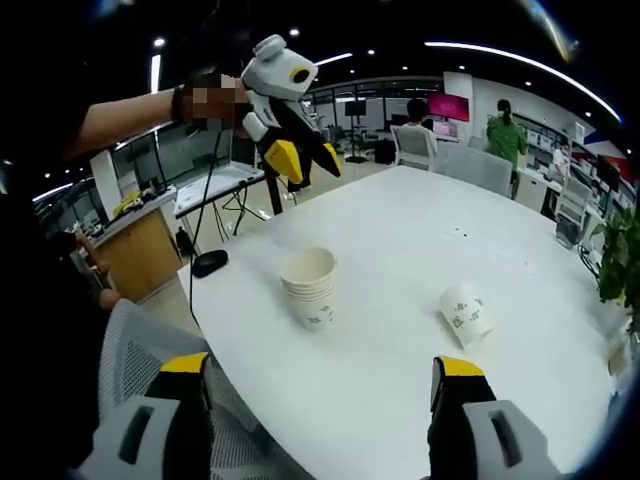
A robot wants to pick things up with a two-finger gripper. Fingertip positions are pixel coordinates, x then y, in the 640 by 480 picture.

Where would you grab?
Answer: [[278, 289], [343, 278]]

